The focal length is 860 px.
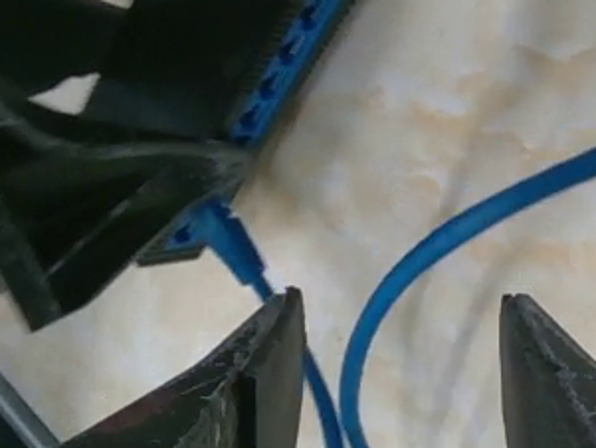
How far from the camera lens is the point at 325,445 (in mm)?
336

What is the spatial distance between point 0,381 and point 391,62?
1.159ft

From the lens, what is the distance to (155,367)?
416 mm

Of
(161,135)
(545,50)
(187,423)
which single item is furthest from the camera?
(161,135)

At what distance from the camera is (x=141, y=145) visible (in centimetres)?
25.2

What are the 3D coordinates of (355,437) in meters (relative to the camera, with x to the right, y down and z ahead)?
(0.022, 0.079, 0.322)

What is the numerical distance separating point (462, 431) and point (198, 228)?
116 mm

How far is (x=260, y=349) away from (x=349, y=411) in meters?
0.218

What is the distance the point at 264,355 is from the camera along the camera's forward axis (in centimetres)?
11.2

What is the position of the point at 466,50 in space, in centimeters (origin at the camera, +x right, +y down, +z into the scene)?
(5.3, -5.4, 26.2)

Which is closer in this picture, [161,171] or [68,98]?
[161,171]

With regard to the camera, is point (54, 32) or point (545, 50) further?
point (54, 32)

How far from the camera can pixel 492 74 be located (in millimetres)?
256

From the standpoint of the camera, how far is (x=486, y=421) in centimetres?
28.0

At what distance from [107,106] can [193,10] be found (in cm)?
6.2

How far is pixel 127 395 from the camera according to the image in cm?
43.8

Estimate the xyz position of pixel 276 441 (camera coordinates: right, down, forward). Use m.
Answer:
(-0.002, 0.028, 0.114)

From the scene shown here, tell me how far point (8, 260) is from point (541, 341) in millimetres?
162

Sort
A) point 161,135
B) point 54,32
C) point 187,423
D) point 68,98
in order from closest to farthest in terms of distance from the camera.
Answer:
1. point 187,423
2. point 161,135
3. point 54,32
4. point 68,98

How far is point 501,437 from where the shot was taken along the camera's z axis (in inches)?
10.83

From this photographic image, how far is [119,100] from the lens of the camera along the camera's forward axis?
12.57 inches

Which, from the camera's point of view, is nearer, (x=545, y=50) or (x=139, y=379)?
(x=545, y=50)

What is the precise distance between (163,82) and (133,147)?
0.183 feet
